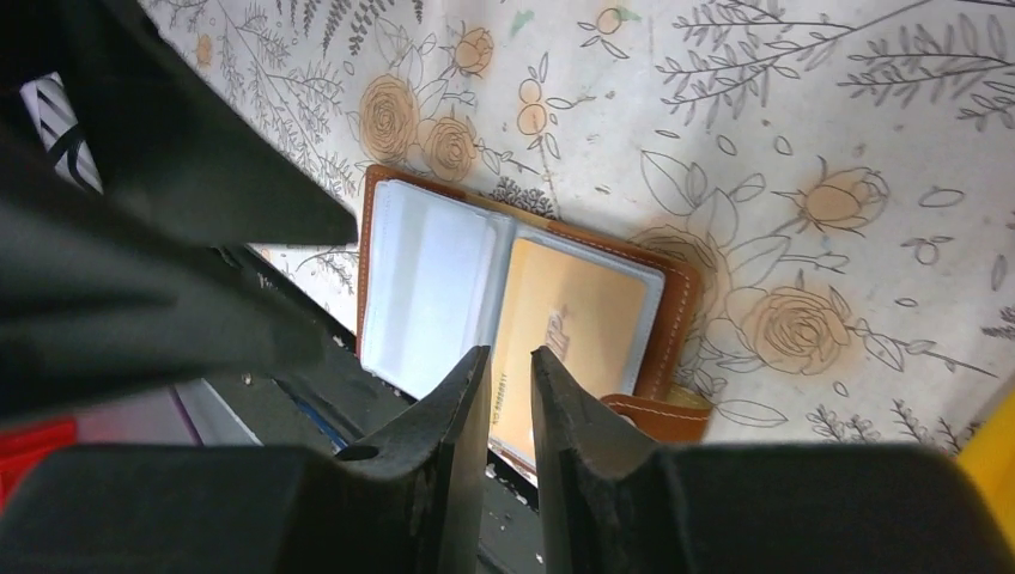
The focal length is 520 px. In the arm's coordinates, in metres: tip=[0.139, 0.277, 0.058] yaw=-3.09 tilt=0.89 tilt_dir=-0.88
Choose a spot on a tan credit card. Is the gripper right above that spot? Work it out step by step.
Tan credit card: at (572, 299)
Going straight down, the gripper lands at: (583, 325)
Offset right in the picture ≈ -0.005 m
Offset up in the picture ≈ 0.008 m
Picture right, in the arm's axes = (cos(yaw), sin(yaw)) = (cos(-3.09), sin(-3.09)) = (-0.999, -0.052)
Picture up, in the arm's axes = (-sin(yaw), cos(yaw)) = (0.052, -0.999)
Move = offset right × picture right + offset up × picture up = -0.005 × (-0.999, -0.052) + 0.008 × (0.052, -0.999) = (0.005, -0.008) m
New position = tip + move = (0.139, 0.277) + (0.005, -0.008) = (0.144, 0.269) m
Length of the move = √(0.005² + (-0.008)²) = 0.009 m
Lined up (within 0.02 m)? 0.009 < 0.02, so yes
